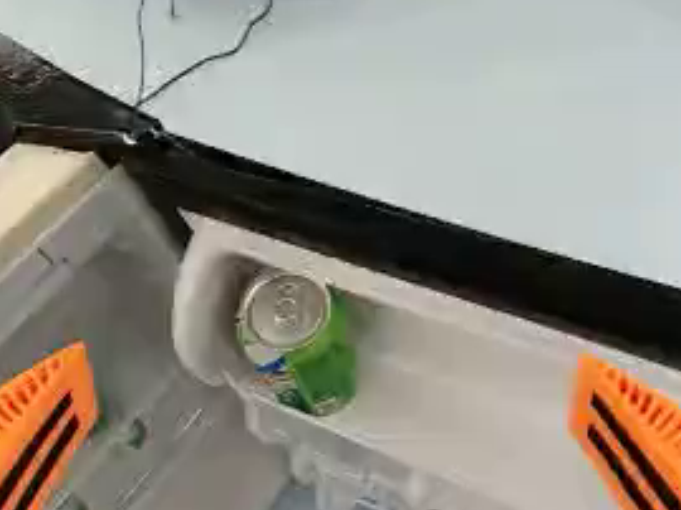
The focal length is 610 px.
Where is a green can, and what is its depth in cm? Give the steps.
Pixel: (291, 314)
Opposite edges: (240, 344), (349, 344)
Span in the image = 349 - 240 = 109 px
Actual span ~ 6.3 cm
Depth = focal length * actual span / span in the image = 610 * 6.3 / 109 = 35.3 cm
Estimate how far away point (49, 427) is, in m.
0.152
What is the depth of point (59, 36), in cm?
175.4
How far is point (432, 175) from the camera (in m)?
1.326
